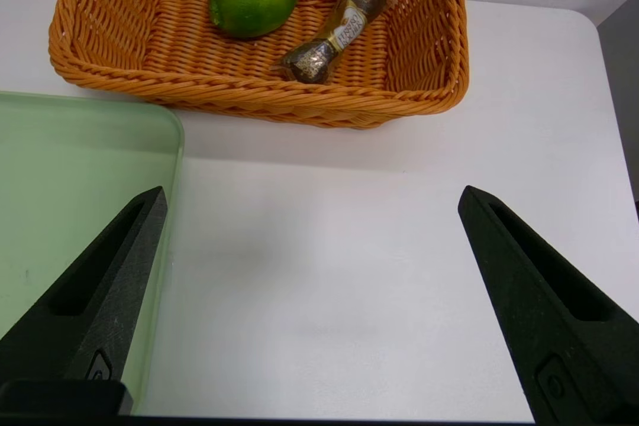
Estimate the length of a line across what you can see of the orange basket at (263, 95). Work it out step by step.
Physical span ≈ 29.0 cm
Edge pixels: (52, 64), (467, 64)
Span in pixels = 467 - 52 = 415 px
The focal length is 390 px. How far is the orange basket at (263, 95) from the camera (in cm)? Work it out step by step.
Depth = focal length × physical span / span in pixels = 390 × 29.0 / 415 = 27.3 cm
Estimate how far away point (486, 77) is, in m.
0.380
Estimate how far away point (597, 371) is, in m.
0.063
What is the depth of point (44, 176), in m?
0.323
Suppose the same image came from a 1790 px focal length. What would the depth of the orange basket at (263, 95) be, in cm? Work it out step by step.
Depth = focal length × physical span / span in pixels = 1790 × 29.0 / 415 = 125.1 cm
